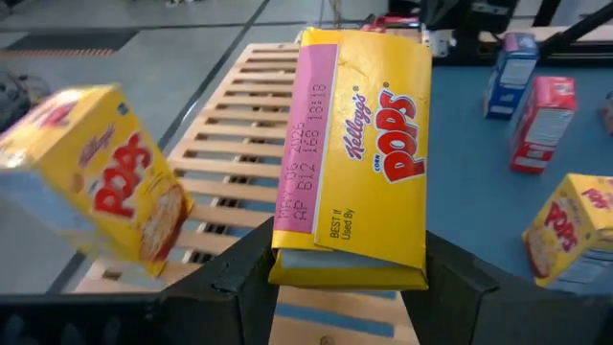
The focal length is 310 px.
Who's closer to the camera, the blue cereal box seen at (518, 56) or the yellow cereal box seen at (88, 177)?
the yellow cereal box
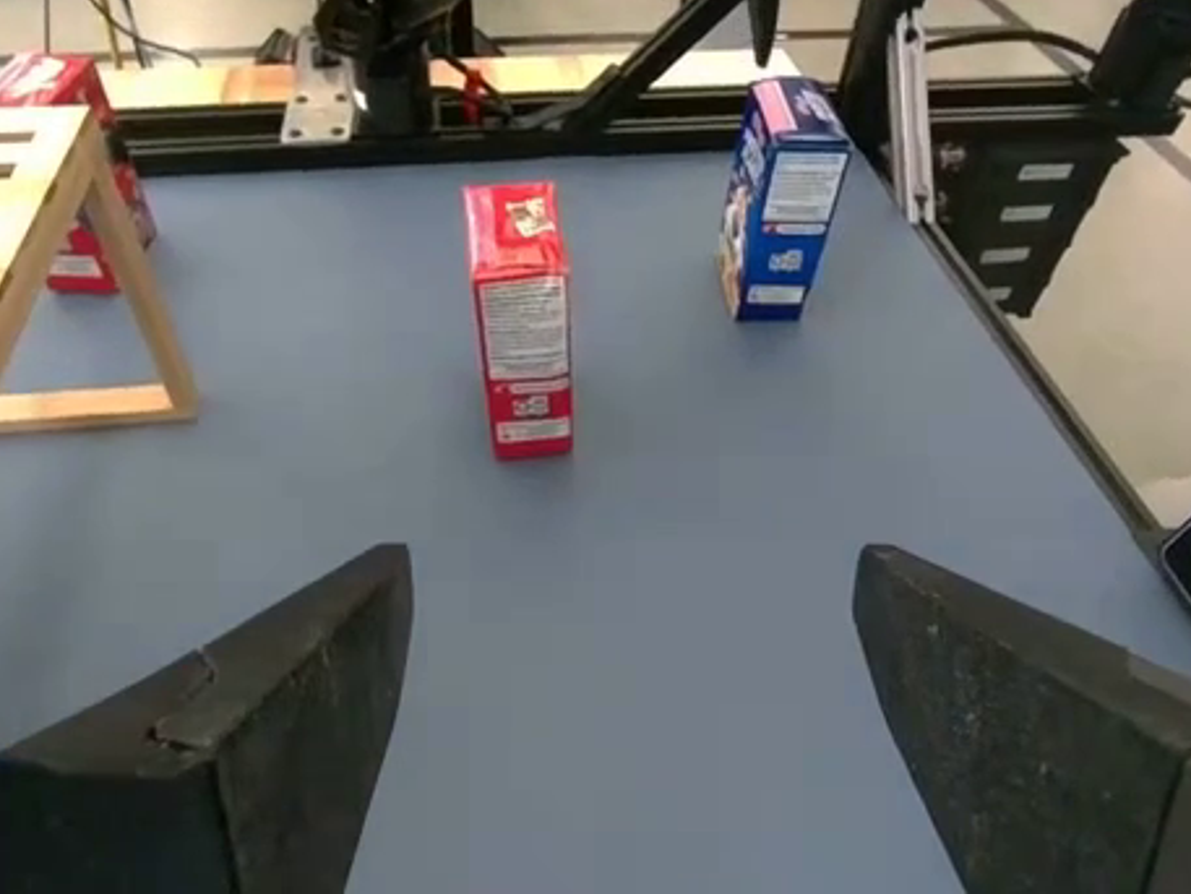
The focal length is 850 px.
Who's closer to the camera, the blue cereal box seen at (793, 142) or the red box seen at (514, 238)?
the red box
